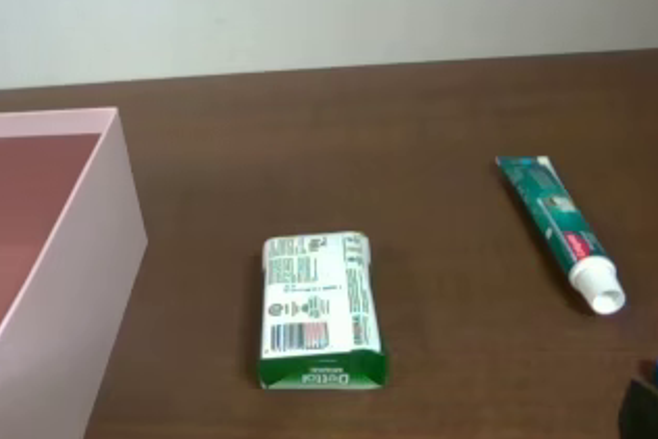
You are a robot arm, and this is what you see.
Q: If only the right half of the picture were kept, would the teal toothpaste tube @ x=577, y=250 be cropped out?
A: No.
Q: If the aim is to nudge the green soap packet @ x=321, y=350 so it ends up nearer the teal toothpaste tube, should the gripper contact the green soap packet @ x=321, y=350 on its left or right side from the camera's perspective?
A: Left.
Q: If you rotated this photo by 180 degrees, would the green soap packet @ x=321, y=350 be the higher of the two, compared with the teal toothpaste tube?
A: Yes.
